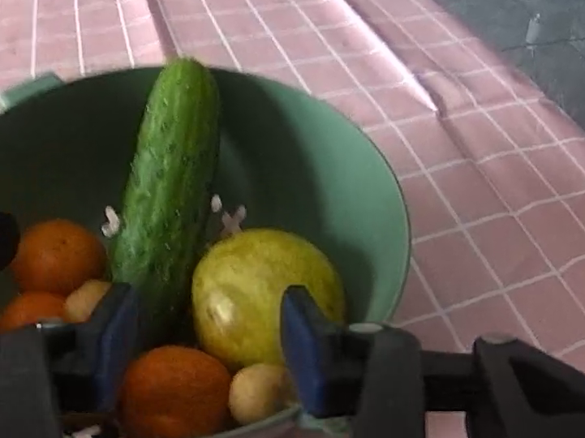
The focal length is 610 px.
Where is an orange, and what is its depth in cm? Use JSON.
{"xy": [58, 253], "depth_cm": 26.5}
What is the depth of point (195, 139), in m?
0.266
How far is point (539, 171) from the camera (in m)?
0.350
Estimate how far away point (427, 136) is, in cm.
38.0
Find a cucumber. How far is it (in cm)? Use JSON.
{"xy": [158, 246], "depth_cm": 25.0}
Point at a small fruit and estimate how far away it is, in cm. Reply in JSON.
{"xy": [261, 392], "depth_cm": 19.9}
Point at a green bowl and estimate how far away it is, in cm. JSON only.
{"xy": [54, 154], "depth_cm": 29.8}
